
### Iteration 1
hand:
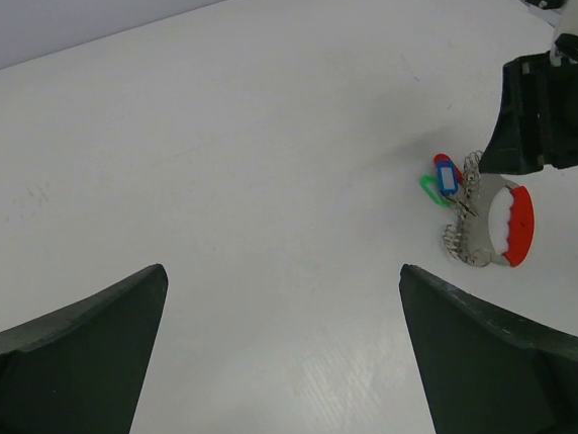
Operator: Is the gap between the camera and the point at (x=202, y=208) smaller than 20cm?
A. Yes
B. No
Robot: B
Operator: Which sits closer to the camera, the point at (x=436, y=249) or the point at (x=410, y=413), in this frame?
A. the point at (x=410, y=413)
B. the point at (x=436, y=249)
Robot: A

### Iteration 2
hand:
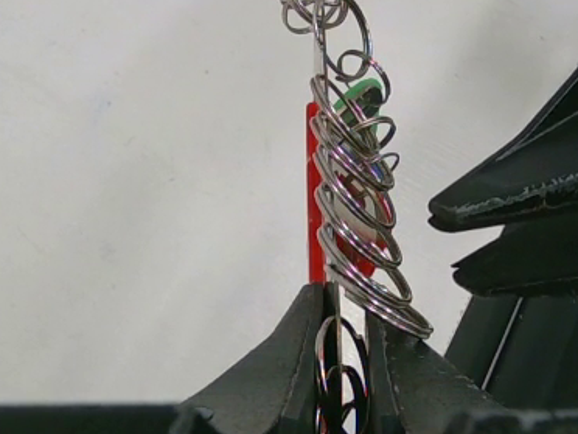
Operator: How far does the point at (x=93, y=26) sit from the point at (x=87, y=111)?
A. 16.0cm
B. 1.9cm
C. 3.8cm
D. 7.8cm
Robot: D
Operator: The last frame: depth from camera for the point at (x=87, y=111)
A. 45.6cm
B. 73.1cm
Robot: A
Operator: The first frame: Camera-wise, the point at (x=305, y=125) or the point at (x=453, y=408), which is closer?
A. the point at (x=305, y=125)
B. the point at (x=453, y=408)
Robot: B
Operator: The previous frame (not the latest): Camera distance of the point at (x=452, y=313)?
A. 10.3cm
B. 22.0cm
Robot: A
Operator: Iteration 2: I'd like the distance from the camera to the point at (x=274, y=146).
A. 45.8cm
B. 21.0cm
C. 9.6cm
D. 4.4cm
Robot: A
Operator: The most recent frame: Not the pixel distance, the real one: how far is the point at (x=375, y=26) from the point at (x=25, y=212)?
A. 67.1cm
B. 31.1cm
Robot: B
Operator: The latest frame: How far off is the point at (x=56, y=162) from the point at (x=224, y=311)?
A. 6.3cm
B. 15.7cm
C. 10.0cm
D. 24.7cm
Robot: B
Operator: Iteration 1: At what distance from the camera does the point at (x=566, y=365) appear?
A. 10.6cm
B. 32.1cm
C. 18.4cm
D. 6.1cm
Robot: D
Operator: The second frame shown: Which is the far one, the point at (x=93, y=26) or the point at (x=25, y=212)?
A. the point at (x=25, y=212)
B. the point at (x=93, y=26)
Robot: B
